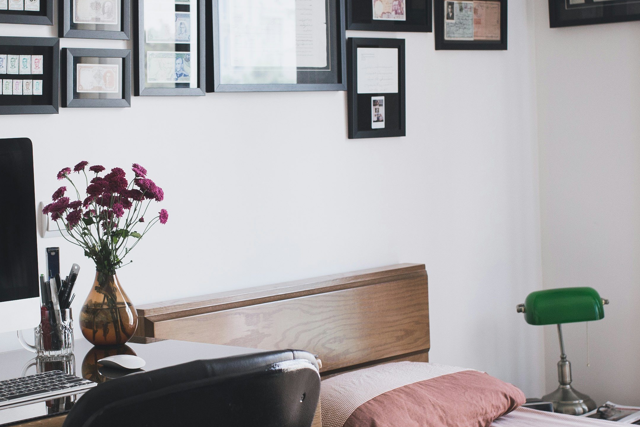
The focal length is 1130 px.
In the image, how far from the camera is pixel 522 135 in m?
4.29

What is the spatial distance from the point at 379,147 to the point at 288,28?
0.56m

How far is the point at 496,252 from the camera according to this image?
13.7ft

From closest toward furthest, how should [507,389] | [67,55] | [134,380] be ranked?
[134,380] < [67,55] < [507,389]

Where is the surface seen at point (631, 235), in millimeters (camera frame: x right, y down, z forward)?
(1084, 76, 4166)

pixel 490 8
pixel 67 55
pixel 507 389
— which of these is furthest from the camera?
pixel 490 8

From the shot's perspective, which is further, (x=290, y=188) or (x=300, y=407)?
(x=290, y=188)

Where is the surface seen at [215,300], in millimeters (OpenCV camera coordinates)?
(-282, 232, 3030)

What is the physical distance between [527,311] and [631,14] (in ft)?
3.68

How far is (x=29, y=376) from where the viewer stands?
224 cm

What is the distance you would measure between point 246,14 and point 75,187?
0.78m

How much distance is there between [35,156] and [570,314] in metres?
1.86

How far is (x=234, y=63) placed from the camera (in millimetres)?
3211

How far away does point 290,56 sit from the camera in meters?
3.38

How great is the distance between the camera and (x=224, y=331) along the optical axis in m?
3.02

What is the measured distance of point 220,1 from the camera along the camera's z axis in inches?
124

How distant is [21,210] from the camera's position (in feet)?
7.96

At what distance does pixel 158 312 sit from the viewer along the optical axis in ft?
9.41

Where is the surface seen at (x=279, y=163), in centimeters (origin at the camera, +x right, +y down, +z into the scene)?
(-12, -15, 337)

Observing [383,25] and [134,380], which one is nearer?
[134,380]

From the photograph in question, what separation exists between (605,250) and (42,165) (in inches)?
89.7

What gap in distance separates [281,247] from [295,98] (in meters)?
0.45
